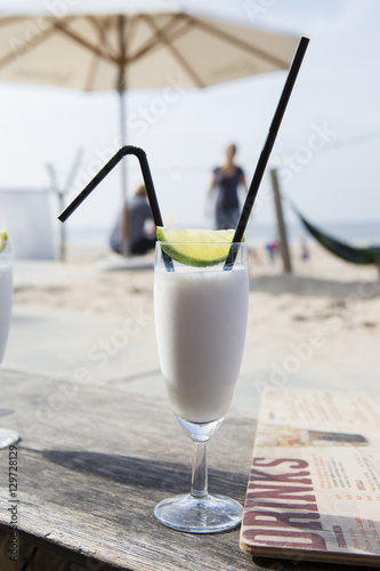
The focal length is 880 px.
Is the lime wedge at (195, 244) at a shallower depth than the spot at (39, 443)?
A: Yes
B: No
A: Yes
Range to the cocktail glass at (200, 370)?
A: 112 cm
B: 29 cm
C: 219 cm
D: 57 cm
D: 57 cm
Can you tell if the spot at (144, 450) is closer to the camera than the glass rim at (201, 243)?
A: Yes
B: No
B: No
